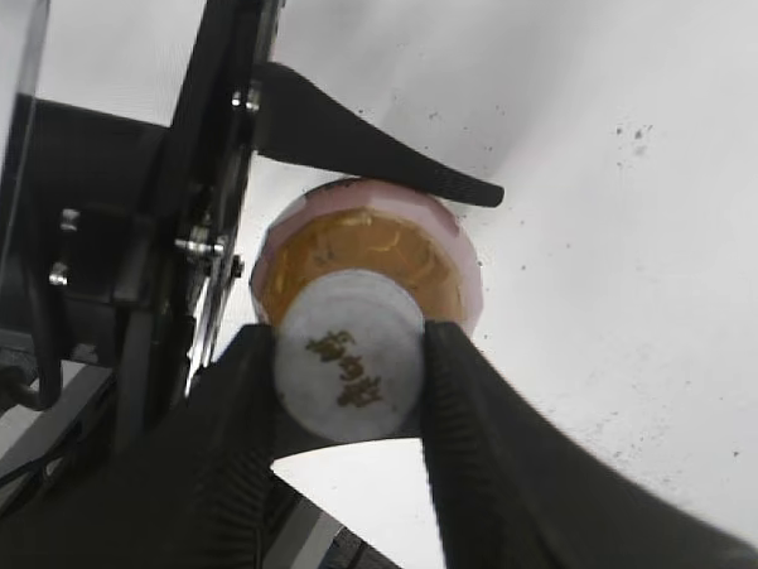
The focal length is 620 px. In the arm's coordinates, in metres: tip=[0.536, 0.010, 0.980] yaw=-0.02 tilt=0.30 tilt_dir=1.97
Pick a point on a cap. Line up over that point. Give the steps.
Cap: pixel (349, 371)
Spot straight below the gripper: (351, 373)
Offset right in the image ~ 0.001 m
Offset up in the image ~ 0.005 m
Image right, in the arm's axes = (cos(yaw), sin(yaw)) = (cos(-0.02), sin(-0.02)) = (1.000, -0.020)
Image up, in the arm's axes = (-sin(yaw), cos(yaw)) = (0.020, 1.000)
Move = offset right * image right + offset up * image up = 0.001 * (1.000, -0.020) + 0.005 * (0.020, 1.000) = (0.001, 0.005) m
New position = tip + move = (0.536, 0.010) + (0.001, 0.005) = (0.537, 0.015) m
Length of the move = sqrt(0.001**2 + 0.005**2) = 0.005 m
Lined up before moving (within 0.02 m)? 0.005 < 0.02, so yes
